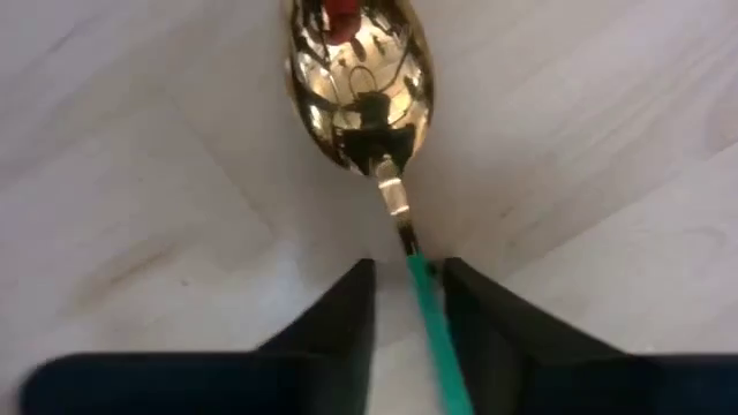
Query: need distance the gold-headed spoon near (x=359, y=80) to pixel (x=703, y=261)
I need it in centimetres. A rough figure will do.
Result: 10 cm
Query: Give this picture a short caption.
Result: Gold spoon between dark gripper fingers
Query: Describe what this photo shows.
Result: A shiny gold spoon with a green handle rests on a pale surface with faint streaks. Two dark gripper fingers reach in from the bottom of the view, on either side of the handle.
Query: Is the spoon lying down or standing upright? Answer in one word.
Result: Lying
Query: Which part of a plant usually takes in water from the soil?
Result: The roots
Query: Pixel (x=697, y=205) is how far from pixel (x=270, y=256) (centimetres)? A rough figure will do.
Result: 11 cm
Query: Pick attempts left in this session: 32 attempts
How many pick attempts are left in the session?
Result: There are 32 attempts left.
